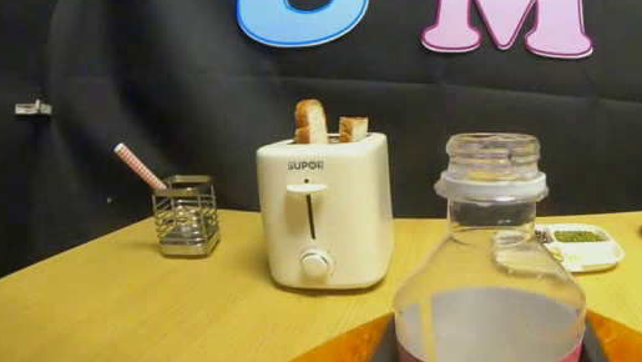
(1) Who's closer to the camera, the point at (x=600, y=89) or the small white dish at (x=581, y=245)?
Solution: small white dish at (x=581, y=245)
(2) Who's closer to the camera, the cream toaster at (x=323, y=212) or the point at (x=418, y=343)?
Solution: point at (x=418, y=343)
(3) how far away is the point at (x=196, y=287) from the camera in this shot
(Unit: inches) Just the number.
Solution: 16.8
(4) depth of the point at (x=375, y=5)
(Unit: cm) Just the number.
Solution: 65.7
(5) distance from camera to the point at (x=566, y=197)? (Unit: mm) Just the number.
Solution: 658
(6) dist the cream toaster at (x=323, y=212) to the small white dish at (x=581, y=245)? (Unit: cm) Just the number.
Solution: 30.1
